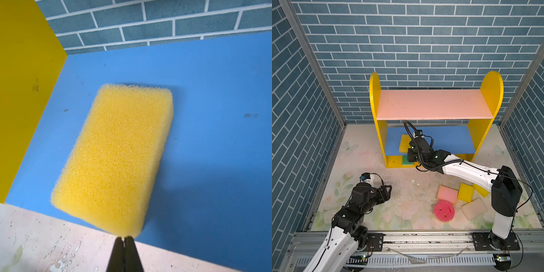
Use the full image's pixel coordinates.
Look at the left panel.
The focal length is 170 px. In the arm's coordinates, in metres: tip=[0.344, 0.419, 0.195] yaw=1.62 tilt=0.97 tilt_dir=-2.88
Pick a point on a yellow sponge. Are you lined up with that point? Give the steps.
Yellow sponge: at (112, 160)
Going straight down, the gripper lands at: (134, 244)
Gap right in the picture ≈ -0.007 m
Gap up in the picture ≈ 0.053 m
Picture right, in the arm's axes = (cos(yaw), sin(yaw)) = (cos(1.62), sin(1.62)) = (-0.049, 0.999)
Picture up, in the arm's axes = (-sin(yaw), cos(yaw)) = (-0.999, -0.049)
Move = gap right * picture right + gap up * picture up = -0.007 * (-0.049, 0.999) + 0.053 * (-0.999, -0.049) = (-0.053, -0.010) m
New position = tip + move = (0.344, 0.419) + (-0.053, -0.010) = (0.291, 0.409) m
Length of the move = sqrt((-0.053)^2 + (-0.010)^2) = 0.054 m
Lined up (within 0.02 m)? 0.054 >= 0.02, so no
